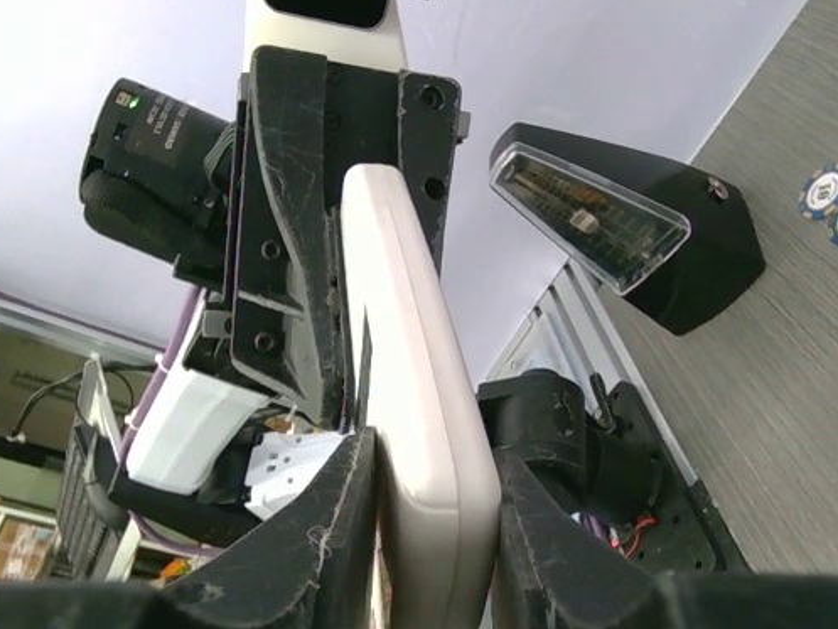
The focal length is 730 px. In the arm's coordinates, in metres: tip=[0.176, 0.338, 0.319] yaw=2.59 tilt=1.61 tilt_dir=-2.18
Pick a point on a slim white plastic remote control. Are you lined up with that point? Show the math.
Slim white plastic remote control: pixel (417, 407)
Going straight down, the gripper lands: right of the picture
Error right in the picture ≈ 0.022 m (measured in the arm's xy plane; from this camera angle, the point appears left of the landing spot)
Error up in the picture ≈ -0.010 m
Picture right, in the arm's axes = (cos(yaw), sin(yaw)) = (cos(2.59), sin(2.59)) = (-0.852, 0.524)
Picture up, in the arm's axes = (-sin(yaw), cos(yaw)) = (-0.524, -0.852)
Move = error right · picture right + error up · picture up = 0.022 · (-0.852, 0.524) + (-0.010) · (-0.524, -0.852) = (-0.014, 0.020) m
New position = tip + move = (0.176, 0.338) + (-0.014, 0.020) = (0.162, 0.358) m
Length of the move = √((-0.014)² + 0.020²) = 0.024 m
Lined up (within 0.02 m)? 0.024 ≥ 0.02, so no
